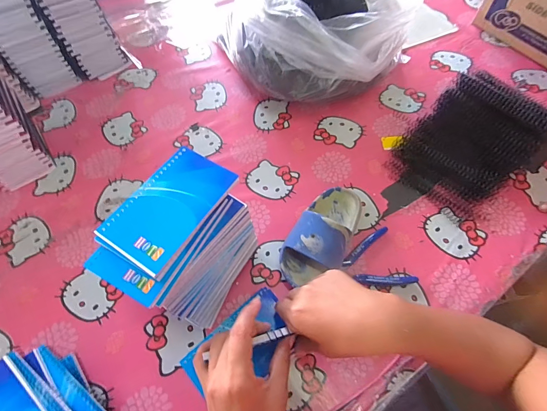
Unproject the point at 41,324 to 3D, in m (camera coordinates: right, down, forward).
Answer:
(-0.319, 0.164, 0.438)

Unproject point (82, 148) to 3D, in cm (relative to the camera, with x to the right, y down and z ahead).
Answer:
(-35.8, -10.7, 59.5)

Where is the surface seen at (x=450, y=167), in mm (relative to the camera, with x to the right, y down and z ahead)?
(283, -60, 523)

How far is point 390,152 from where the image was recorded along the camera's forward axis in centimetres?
56.8

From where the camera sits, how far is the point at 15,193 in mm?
543

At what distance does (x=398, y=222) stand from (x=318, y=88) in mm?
258

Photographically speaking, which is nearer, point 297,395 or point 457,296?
point 297,395

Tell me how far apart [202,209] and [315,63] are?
345 millimetres

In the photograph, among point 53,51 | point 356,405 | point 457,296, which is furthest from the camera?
point 53,51

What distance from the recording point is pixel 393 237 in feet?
1.62

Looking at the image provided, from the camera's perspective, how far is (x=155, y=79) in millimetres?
681

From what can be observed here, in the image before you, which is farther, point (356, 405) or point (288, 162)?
point (288, 162)

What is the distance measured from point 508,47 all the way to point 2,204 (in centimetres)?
104.6

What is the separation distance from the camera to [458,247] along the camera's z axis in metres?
0.48

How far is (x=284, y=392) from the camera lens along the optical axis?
29.2cm

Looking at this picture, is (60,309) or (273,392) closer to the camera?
(273,392)

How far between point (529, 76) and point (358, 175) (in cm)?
44.3

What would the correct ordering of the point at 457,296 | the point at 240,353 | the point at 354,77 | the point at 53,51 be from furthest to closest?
the point at 53,51, the point at 354,77, the point at 457,296, the point at 240,353

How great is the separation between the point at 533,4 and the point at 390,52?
1.157ft

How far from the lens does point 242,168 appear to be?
0.56m

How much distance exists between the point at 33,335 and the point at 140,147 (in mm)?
335

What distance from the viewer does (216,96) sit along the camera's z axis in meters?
0.66

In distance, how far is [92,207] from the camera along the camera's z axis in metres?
0.53
